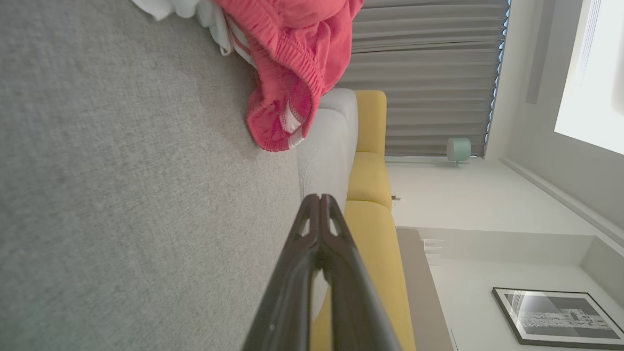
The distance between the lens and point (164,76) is 0.138 meters.
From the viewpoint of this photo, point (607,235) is 1.773 meters away.
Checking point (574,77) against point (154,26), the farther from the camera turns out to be point (574,77).
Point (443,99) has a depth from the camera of 3.391 meters.
